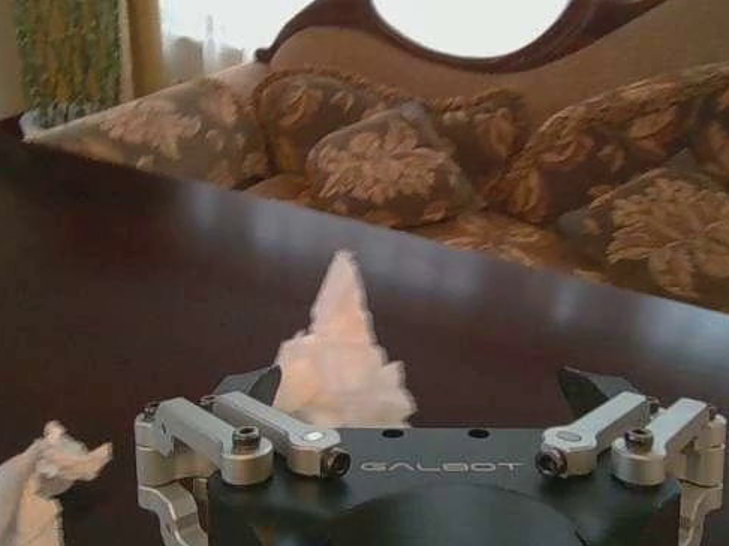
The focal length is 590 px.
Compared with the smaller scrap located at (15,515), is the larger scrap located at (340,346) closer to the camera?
No
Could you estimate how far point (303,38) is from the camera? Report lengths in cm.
Approx. 166.2 cm
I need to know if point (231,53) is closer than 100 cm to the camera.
No
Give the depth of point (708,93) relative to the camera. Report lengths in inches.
Approx. 46.6 in
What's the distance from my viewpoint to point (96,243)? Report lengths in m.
Approx. 0.441 m
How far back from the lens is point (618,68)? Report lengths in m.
Approx. 1.388 m
